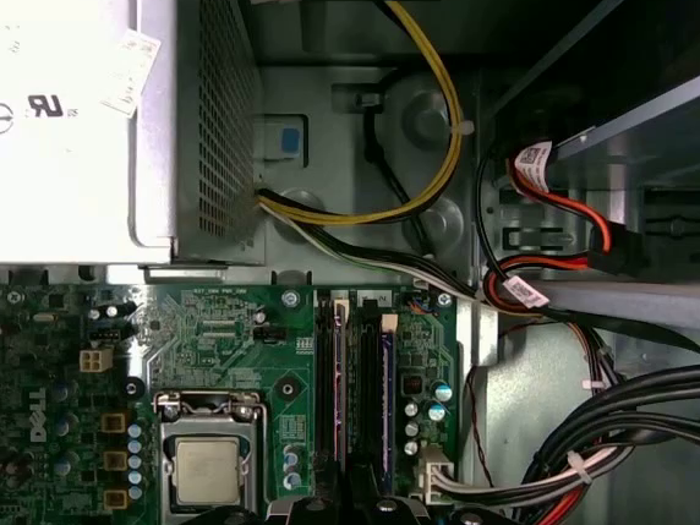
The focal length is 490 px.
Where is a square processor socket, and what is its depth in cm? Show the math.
Location: (206, 477)
Endpoints: (174, 471), (239, 471)
Span in the image = 239 - 174 = 65 px
Actual span ~ 3.1 cm
Depth = focal length * actual span / span in the image = 490 * 3.1 / 65 = 23.4 cm
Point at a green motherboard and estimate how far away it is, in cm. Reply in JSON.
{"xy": [99, 384], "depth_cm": 23.3}
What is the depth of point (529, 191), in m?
0.175
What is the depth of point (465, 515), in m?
0.101
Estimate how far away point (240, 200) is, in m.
0.171
